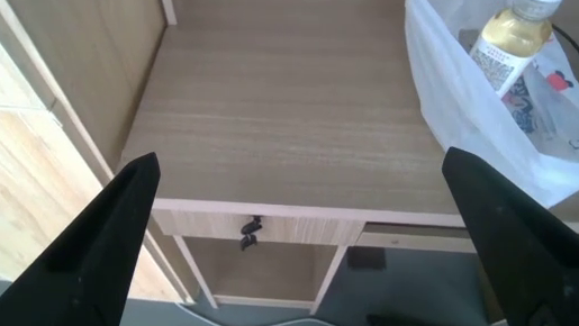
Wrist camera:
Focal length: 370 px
How far off is the spot at pixel (x=291, y=11) from whoever took this picture?
Answer:
63.1 cm
How much distance separates the camera from the spot at pixel (x=327, y=74)?
Answer:
54.5 cm
Is the spot at pixel (x=350, y=144) at a shallower depth than the spot at pixel (x=161, y=324)?
Answer:
Yes
Tell me which of the spot at pixel (x=29, y=68) and the spot at pixel (x=144, y=60) is more distant from the lens.
Answer:
The spot at pixel (x=144, y=60)
I'm wondering how far the spot at pixel (x=144, y=60) is from the spot at pixel (x=291, y=11).
Answer:
26.0 cm
Quick one: depth of the spot at pixel (x=395, y=119)?
Answer:
50.3 cm
